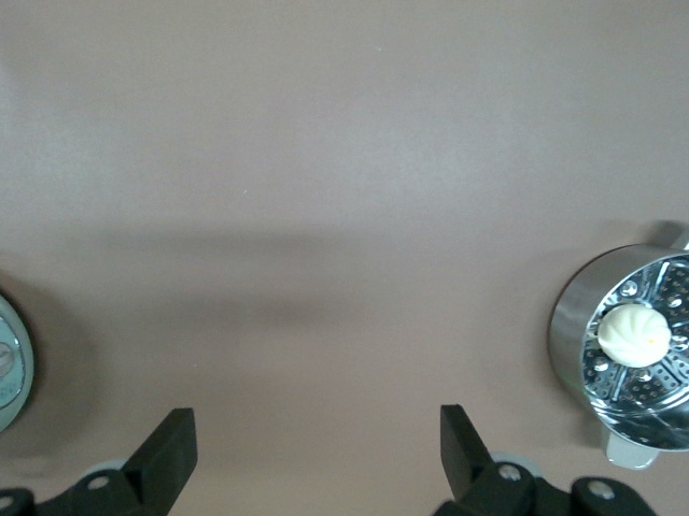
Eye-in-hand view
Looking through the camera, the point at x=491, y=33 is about 18.9 inches away.
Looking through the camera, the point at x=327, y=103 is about 19.5 inches away.
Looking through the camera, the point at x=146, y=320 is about 21.5 inches away.
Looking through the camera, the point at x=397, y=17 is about 18.9 inches away.
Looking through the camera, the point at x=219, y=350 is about 21.7 inches away.
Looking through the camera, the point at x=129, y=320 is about 21.5 inches away.
